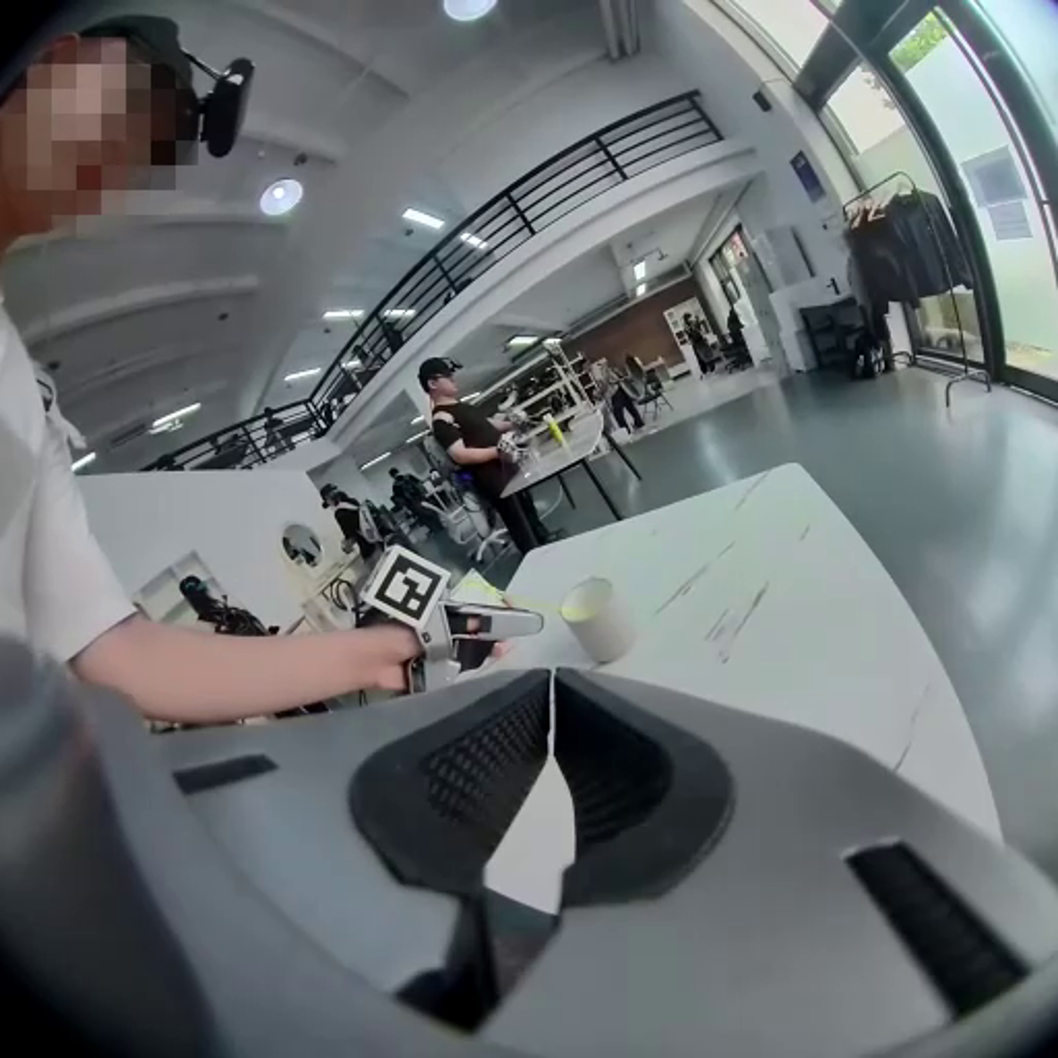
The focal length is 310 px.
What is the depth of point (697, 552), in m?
0.52
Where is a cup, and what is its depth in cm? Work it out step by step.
Position in the image: (592, 616)
Endpoints: (575, 637), (621, 606)
Size in pixels = sqrt((621 - 575)**2 + (637 - 606)**2) = 55 px
Real size ~ 7.4 cm
Depth = focal length * real size / size in pixels = 310 * 7.4 / 55 = 41.7 cm
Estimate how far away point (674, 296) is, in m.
4.76
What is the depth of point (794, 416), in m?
2.37
